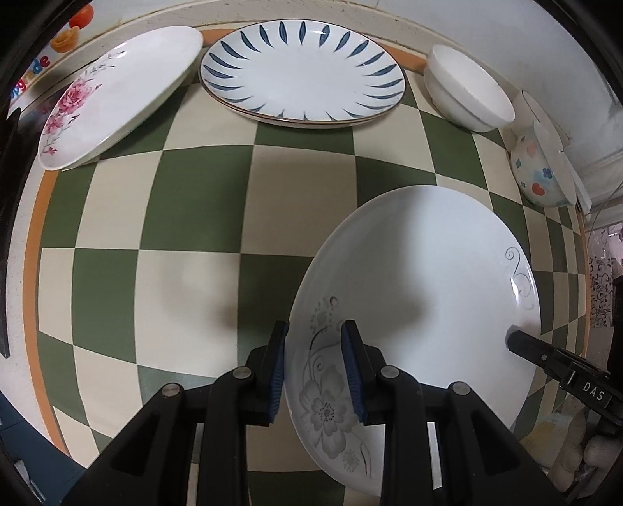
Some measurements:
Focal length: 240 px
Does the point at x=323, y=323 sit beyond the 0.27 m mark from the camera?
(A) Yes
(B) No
B

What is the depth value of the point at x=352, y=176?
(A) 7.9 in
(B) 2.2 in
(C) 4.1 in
A

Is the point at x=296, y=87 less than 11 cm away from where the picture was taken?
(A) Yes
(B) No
B

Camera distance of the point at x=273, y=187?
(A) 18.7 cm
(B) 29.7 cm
A

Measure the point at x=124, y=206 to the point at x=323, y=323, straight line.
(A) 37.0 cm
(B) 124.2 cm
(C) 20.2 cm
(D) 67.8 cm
C

